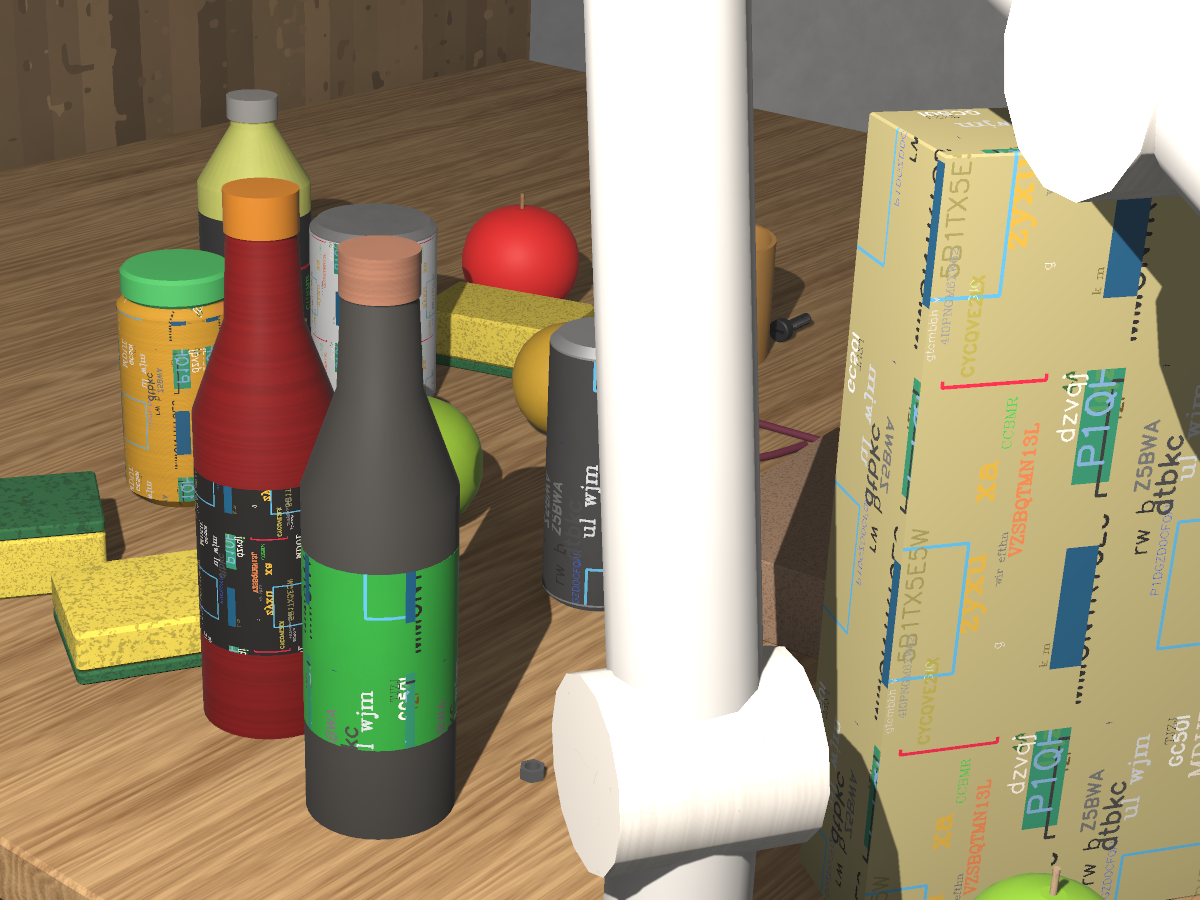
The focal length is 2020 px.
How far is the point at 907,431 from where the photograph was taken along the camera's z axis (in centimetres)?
66.2

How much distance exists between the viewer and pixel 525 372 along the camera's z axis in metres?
1.14

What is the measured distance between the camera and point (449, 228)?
1543 mm

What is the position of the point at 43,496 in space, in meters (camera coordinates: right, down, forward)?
(-0.269, 0.023, 0.980)

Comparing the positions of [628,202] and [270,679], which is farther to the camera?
[270,679]

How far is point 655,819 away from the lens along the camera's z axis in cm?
60.2

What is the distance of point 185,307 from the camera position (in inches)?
40.06

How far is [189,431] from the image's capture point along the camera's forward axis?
1040mm

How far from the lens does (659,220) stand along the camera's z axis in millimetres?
581

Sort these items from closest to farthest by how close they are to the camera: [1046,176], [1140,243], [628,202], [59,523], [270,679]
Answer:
[1046,176] → [628,202] → [1140,243] → [270,679] → [59,523]

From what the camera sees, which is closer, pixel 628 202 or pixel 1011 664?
pixel 628 202

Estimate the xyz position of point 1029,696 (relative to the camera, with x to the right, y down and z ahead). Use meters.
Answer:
(0.151, 0.087, 0.713)

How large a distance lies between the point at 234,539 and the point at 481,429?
37.0 cm

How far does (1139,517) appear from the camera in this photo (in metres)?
0.70

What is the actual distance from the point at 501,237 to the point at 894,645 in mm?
687

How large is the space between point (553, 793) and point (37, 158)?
102.2 centimetres

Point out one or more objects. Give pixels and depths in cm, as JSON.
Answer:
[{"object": "nut", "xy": [532, 770], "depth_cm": 82.9}]

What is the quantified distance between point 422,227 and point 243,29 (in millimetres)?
714
